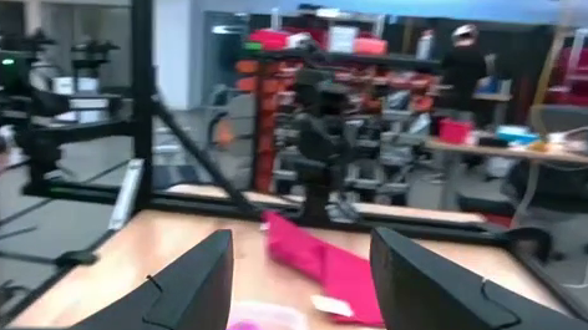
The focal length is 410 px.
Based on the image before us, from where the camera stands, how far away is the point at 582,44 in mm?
4653

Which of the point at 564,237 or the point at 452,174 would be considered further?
the point at 564,237

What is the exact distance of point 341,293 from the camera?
22.64 inches

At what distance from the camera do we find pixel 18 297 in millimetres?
475

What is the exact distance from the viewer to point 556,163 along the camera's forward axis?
268.3 cm

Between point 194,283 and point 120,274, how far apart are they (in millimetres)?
575

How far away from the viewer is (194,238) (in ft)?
2.345

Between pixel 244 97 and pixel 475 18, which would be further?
pixel 475 18

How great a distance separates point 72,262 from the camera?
58.3 cm

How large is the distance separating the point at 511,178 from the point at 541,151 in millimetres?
691

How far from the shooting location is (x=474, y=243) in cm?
80.5

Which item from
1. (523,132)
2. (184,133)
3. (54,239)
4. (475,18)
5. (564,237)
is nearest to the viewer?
(184,133)

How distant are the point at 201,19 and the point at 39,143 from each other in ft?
15.548

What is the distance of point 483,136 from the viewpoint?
8.025 feet

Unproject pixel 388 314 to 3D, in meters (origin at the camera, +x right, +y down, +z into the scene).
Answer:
(0.022, 0.035, 0.094)

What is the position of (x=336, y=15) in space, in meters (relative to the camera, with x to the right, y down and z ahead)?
(0.495, -1.765, 4.853)

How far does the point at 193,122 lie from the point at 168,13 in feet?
5.277

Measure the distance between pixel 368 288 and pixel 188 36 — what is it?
16.805 ft

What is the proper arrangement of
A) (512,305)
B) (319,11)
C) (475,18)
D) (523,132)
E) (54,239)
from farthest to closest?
(475,18) → (319,11) → (523,132) → (54,239) → (512,305)

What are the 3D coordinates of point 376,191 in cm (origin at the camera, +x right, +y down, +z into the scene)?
(48.8, 15.8, 244.6)

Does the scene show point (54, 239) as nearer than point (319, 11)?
Yes

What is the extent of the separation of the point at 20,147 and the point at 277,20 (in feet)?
14.784

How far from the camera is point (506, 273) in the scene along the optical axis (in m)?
0.695
